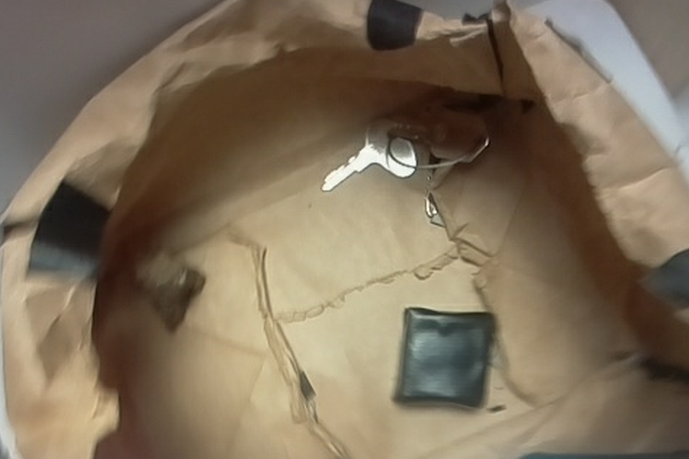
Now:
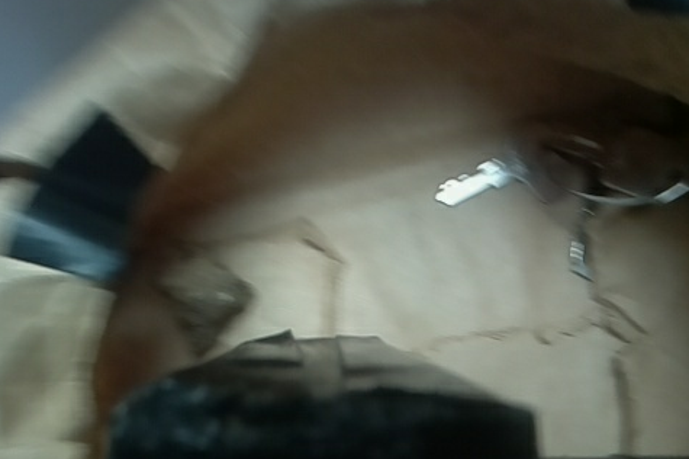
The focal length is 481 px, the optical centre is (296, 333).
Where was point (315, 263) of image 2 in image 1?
[244, 254]
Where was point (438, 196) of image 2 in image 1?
[324, 187]
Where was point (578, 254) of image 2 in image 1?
[431, 209]
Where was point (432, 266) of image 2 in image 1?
[329, 239]
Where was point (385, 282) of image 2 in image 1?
[297, 258]
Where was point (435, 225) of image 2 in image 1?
[324, 209]
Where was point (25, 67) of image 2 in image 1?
[7, 155]
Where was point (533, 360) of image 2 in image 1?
[413, 292]
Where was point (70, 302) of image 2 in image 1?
[77, 300]
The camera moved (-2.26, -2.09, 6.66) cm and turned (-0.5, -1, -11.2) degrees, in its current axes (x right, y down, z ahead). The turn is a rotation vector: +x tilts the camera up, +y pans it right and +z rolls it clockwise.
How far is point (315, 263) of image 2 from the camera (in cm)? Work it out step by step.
Same point in image 1: (244, 254)
Lens distortion: small
With the camera's turn undone = (244, 254) rotated by (0.5, 1, 11.2) degrees = (269, 242)
Shift in x = 269 − 315 = -46 px
Pixels from centre = 269 − 296 = -27 px
Depth = (focal length × move right − pixels from centre × move ahead) ÷ shift = (481 × (-2.26) − (-27) × 6.66) ÷ (-46) = (-1087.06 − (-179.82)) ÷ (-46) = -907.24 ÷ (-46) = 19.7 cm
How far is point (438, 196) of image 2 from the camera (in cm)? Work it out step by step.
Same point in image 1: (324, 187)
Lens distortion: small
With the camera's turn undone = (324, 187) rotated by (0.5, 1, 11.2) degrees = (361, 191)
Shift in x = 361 − 438 = -77 px
Pixels from centre = 361 − 296 = 65 px
Depth = (focal length × move right − pixels from centre × move ahead) ÷ shift = (481 × (-2.26) − 65 × 6.66) ÷ (-77) = (-1087.06 − 432.9) ÷ (-77) = -1519.96 ÷ (-77) = 19.7 cm
